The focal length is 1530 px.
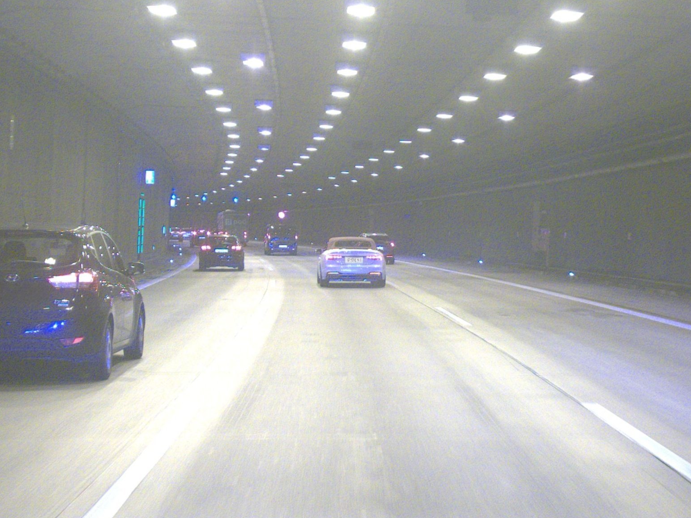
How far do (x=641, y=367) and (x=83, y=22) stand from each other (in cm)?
1427

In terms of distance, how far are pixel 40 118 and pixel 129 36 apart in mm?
4153

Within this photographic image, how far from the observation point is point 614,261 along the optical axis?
5091 centimetres

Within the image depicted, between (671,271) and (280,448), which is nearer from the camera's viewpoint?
(280,448)

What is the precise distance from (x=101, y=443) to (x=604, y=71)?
21508 mm

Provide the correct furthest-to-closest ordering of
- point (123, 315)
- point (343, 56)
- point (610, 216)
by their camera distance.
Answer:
point (610, 216), point (343, 56), point (123, 315)

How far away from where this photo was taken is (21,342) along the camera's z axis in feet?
45.1

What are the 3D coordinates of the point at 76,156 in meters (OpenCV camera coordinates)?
(-6.58, -2.50, 37.61)

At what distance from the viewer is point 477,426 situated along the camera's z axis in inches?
476

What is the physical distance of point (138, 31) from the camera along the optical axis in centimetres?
2856

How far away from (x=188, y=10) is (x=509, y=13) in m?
5.18

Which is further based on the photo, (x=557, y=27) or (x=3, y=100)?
(x=3, y=100)

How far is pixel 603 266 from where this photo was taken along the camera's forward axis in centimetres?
5274

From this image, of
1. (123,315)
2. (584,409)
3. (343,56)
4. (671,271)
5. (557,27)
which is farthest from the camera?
(671,271)

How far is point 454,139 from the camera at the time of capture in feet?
189

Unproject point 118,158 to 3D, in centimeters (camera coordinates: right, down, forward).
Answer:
(-680, -300, 4606)

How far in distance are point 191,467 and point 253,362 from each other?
802 centimetres

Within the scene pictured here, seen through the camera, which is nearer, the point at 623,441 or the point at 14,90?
the point at 623,441

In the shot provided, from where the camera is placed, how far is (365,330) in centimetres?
2371

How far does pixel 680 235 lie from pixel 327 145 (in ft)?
74.7

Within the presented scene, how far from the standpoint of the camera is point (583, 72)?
31212 millimetres

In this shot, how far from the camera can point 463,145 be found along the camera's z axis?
199ft

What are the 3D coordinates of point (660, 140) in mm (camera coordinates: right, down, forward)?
(9097, -3394, 44103)
